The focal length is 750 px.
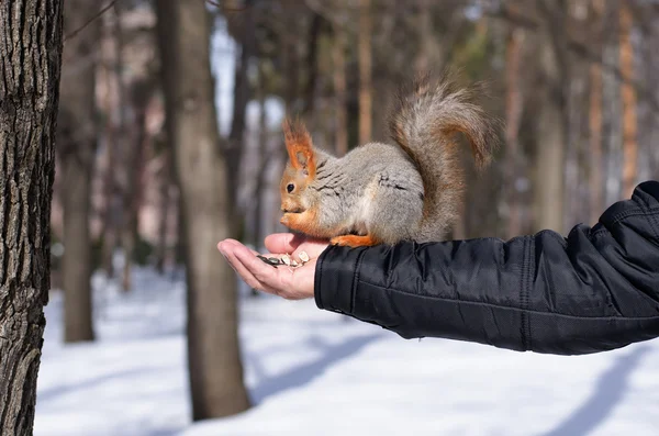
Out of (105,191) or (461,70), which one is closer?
(461,70)

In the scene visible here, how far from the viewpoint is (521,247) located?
1.78 metres

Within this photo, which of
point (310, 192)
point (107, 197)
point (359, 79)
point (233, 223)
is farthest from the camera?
point (107, 197)

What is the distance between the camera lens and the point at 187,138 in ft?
15.0

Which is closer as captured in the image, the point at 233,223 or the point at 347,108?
the point at 233,223

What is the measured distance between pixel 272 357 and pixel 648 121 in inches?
607

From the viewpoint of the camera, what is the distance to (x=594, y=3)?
15.9 m

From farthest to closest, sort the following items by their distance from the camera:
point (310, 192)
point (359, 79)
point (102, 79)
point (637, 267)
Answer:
point (102, 79)
point (359, 79)
point (310, 192)
point (637, 267)

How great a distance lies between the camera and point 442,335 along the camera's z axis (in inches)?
70.0

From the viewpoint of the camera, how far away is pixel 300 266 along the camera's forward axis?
6.15ft

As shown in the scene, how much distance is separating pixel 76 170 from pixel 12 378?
648 centimetres

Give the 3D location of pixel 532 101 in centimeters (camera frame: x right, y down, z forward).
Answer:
(442, -254, 1633)

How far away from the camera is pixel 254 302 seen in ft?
41.0

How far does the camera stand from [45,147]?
178 cm

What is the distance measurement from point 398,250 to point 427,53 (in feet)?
33.7

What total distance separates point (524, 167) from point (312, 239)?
21.0 meters

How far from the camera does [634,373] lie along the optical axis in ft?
16.8

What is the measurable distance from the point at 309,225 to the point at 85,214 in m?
6.48

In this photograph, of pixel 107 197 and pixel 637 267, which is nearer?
pixel 637 267

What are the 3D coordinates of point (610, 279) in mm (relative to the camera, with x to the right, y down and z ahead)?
(625, 137, 1670)

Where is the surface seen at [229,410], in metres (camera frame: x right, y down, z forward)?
(-0.63, 1.20, 4.67)

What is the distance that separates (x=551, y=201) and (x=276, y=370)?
13.7ft

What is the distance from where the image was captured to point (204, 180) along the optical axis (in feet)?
15.1
